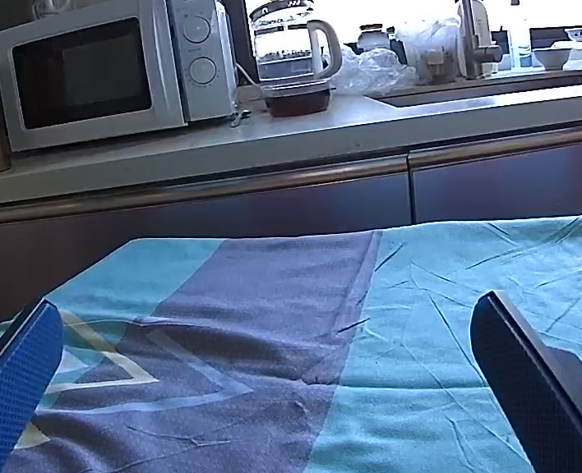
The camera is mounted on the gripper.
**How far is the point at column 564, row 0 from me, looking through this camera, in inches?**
roughly 51.2 in

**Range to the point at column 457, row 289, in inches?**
roughly 15.1 in

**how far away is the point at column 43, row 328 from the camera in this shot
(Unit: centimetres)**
roughly 10.4 cm

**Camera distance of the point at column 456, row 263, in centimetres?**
roughly 42.4 cm

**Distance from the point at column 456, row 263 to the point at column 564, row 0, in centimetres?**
roughly 136.2 cm

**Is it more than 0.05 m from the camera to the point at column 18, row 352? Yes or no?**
yes

